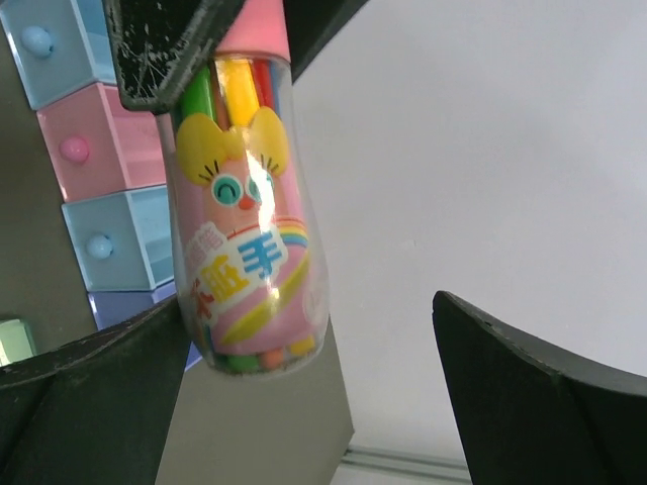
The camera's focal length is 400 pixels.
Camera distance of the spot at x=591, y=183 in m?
The spot at x=591, y=183 is at a depth of 0.524 m.
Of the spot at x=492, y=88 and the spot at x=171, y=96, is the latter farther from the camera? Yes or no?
no
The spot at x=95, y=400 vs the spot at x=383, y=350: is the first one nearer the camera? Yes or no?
yes
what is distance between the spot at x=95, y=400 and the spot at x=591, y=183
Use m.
Going straight from the spot at x=95, y=400 to the spot at x=591, y=183 covers 0.612 m.
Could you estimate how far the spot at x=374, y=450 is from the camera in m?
From the viewpoint of this photo, the spot at x=374, y=450 is 0.782 m away.
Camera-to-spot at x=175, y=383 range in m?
Along the camera's viewing axis, the spot at x=175, y=383 is 0.128 m out.
